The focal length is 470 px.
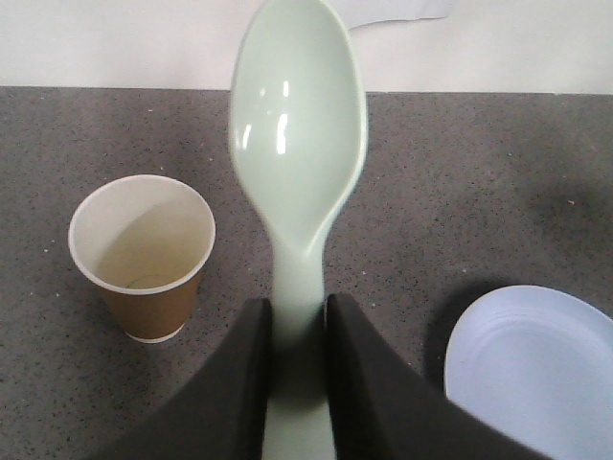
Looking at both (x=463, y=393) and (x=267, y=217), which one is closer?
(x=267, y=217)

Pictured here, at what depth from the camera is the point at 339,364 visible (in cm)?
9.5

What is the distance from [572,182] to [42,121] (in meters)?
0.622

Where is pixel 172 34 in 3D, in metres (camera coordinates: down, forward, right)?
(-0.185, 0.504, -0.132)

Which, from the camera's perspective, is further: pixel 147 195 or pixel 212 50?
pixel 212 50

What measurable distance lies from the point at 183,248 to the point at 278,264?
0.260 metres

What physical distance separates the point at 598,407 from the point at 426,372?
0.157m

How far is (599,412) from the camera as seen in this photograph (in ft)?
1.379

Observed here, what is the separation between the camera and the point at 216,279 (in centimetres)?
43.3

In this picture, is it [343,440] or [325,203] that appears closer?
[343,440]

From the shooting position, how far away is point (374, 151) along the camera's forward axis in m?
0.567

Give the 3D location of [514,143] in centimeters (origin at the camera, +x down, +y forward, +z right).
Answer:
(-8.6, 62.2, 28.3)

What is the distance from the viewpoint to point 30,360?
366 mm

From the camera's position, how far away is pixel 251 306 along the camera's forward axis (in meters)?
0.109

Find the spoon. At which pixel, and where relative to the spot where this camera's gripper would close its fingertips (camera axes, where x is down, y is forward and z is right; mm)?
[299,144], offset (-48, 10, 0)

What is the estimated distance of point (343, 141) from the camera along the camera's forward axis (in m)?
0.132

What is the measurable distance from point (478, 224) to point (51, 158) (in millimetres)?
455

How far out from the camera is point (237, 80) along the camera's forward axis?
135 mm
